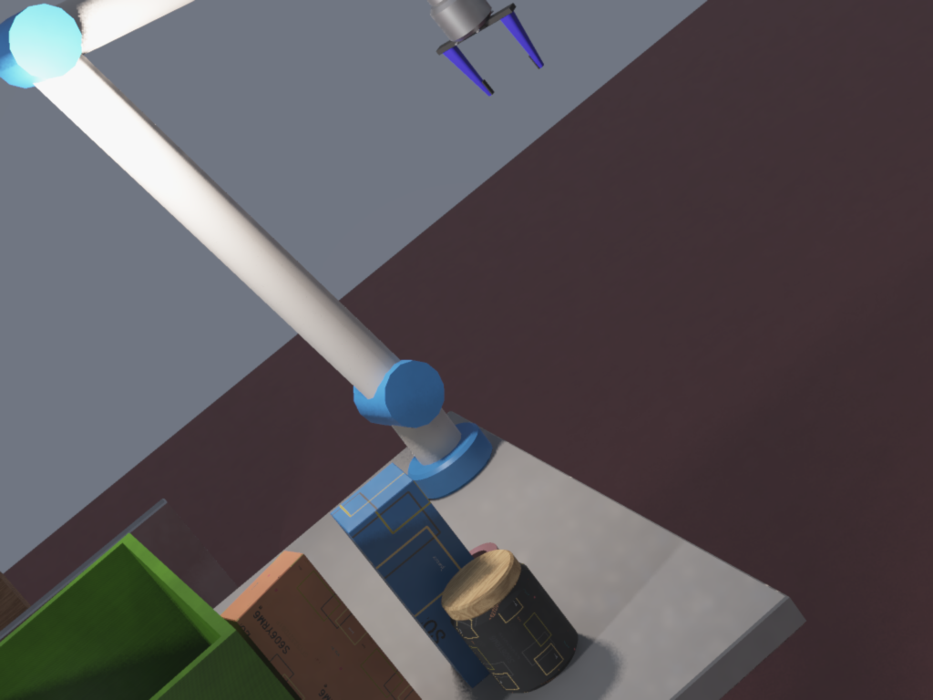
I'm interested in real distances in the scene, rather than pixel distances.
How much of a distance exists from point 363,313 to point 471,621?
450.4cm

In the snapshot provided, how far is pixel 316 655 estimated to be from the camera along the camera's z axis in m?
1.66

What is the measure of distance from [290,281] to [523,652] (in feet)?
1.81

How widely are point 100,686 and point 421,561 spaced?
41.4cm

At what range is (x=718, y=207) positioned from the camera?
16.139ft

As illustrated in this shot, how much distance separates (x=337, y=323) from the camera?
2.00m

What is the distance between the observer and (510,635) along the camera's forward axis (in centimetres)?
158.6

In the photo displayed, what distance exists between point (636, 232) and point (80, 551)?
1992mm

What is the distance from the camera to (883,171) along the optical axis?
445.6 cm

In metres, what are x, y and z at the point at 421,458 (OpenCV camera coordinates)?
(-0.049, 0.117, 2.074)

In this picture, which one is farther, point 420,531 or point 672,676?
point 420,531

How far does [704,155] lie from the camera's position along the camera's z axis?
531.5 centimetres

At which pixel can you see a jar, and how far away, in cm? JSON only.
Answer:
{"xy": [509, 622], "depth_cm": 158.3}

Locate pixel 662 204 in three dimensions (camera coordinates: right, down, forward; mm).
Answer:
(533, -394, 5193)

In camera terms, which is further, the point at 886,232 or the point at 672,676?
the point at 886,232

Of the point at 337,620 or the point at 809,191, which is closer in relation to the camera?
the point at 337,620

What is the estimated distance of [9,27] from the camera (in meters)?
1.83

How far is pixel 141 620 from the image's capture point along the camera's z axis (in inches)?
73.89
